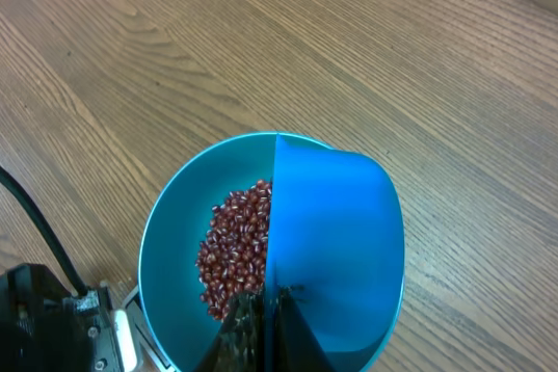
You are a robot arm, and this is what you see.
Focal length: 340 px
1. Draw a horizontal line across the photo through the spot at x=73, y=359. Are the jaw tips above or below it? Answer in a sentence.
The jaw tips appear above the spot at x=73, y=359 in the photo.
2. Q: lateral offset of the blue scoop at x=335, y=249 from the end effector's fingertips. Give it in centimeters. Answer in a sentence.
The sideways correction needed to align the end effector with the blue scoop at x=335, y=249 is 1.8 centimeters to the right.
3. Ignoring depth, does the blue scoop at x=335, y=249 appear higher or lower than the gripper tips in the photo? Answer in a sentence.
In the photo, the blue scoop at x=335, y=249 appears higher than the gripper tips.
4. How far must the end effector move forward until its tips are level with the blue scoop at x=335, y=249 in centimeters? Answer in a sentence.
The approach-axis offset between the TCP and the blue scoop at x=335, y=249 is 1.1 centimeters.
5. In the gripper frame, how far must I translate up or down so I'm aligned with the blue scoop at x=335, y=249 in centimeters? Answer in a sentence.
Measured in the wrist cam image, the blue scoop at x=335, y=249's vertical distance from the end effector's aim line is 1.2 centimeters up.
